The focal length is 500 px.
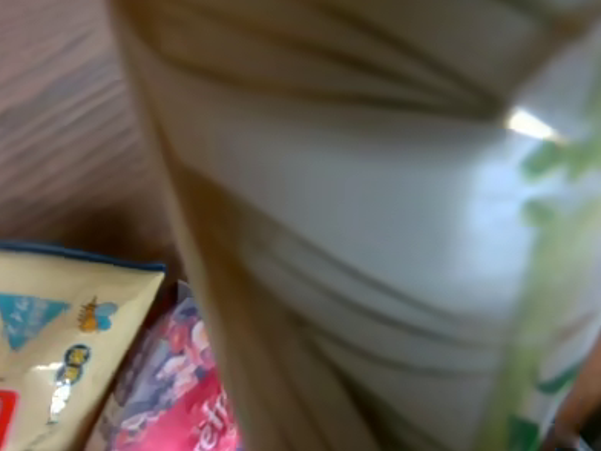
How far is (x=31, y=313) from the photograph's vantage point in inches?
10.32

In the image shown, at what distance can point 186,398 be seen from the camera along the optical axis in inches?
11.00

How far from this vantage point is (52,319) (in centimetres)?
26.3

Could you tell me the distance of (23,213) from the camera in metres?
0.296

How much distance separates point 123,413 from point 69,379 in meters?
0.033

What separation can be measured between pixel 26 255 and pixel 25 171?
2.02 inches

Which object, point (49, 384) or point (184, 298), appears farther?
point (184, 298)

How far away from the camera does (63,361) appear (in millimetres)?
259

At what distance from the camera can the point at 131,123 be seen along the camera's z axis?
310 millimetres

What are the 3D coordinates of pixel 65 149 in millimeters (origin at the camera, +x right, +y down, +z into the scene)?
(-132, -44, 300)

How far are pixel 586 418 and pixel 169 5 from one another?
51.2 centimetres

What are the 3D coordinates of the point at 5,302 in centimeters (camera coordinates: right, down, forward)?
(-14.2, 3.7, 26.1)

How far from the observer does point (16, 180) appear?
294 millimetres

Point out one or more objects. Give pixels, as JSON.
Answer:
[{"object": "pouch", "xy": [436, 194]}]

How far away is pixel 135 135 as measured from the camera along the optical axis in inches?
12.26

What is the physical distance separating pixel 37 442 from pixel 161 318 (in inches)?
8.15
